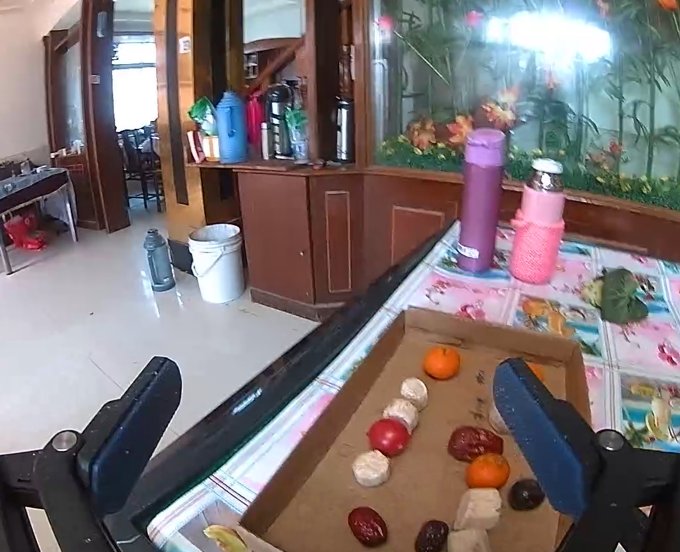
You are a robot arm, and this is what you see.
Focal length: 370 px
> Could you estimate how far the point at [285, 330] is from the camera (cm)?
175.3 cm.
